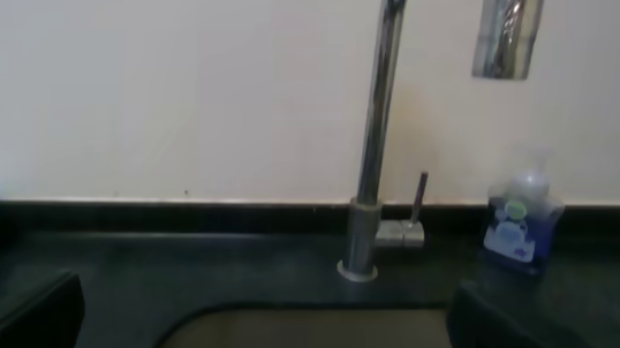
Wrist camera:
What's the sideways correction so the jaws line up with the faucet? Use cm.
right 11.5
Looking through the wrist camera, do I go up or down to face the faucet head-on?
up
